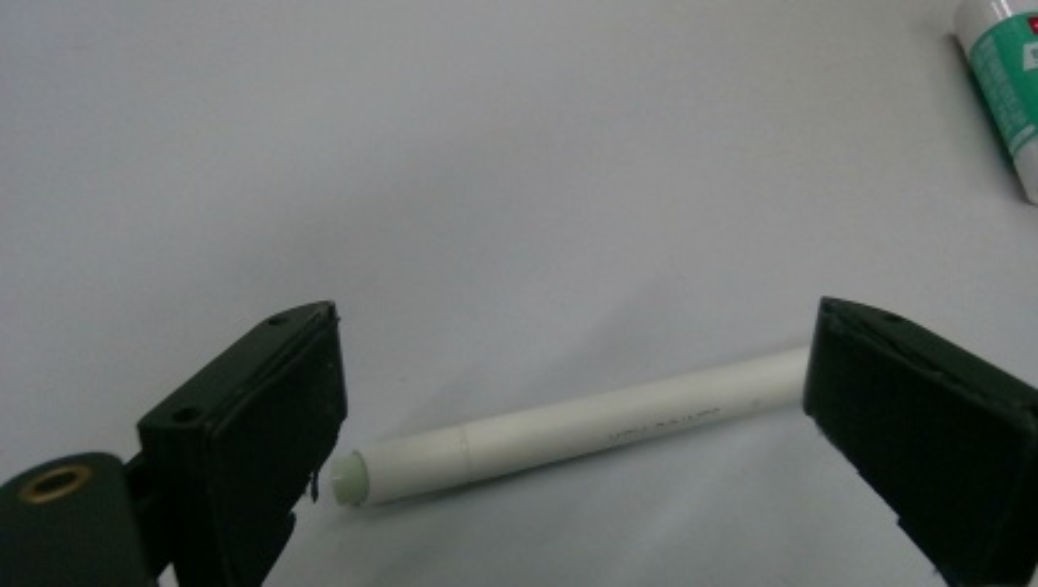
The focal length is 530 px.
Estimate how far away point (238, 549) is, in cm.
6.2
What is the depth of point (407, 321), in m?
0.144
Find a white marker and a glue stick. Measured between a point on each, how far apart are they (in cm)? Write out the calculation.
White marker: at (490, 446), depth ≈ 11.8 cm
Glue stick: at (1000, 42), depth ≈ 19.3 cm
Gap across the image ≈ 22.1 cm
Depth gap = 19.3 - 11.8 = 7.5 cm
Straight-line distance = √(gap across the image² + depth gap²) = √(22.1² + 7.5²) = 23.3 cm
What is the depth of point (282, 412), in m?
0.072
